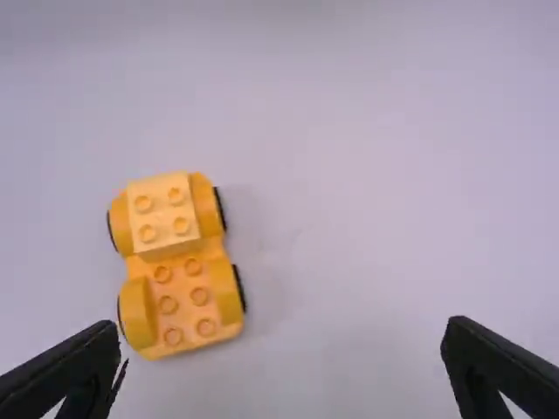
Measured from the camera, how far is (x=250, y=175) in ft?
0.742

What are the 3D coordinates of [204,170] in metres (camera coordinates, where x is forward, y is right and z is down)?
(0.225, -0.050, -0.028)

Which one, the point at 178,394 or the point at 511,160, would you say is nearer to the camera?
the point at 178,394

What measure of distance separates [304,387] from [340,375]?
0.020 metres

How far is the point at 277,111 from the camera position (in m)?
0.248

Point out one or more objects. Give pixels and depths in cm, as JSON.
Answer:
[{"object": "yellow car", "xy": [179, 263], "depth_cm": 17.8}, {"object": "pale yellow block", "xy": [163, 210], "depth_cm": 17.2}]

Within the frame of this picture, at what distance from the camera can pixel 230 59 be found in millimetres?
264

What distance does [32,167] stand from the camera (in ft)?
0.709

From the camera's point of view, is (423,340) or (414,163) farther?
(414,163)

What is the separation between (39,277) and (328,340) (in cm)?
16.6

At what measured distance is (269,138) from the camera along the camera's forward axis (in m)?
0.239

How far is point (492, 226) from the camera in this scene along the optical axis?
22.6 centimetres

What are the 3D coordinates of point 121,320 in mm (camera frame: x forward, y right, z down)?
(158, -74, 50)

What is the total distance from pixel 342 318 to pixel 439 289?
6.3 centimetres

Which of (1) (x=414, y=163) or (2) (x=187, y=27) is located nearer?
(1) (x=414, y=163)

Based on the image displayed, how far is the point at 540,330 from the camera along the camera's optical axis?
0.202 meters

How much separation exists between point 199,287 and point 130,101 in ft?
0.494

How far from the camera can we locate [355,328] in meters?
0.193
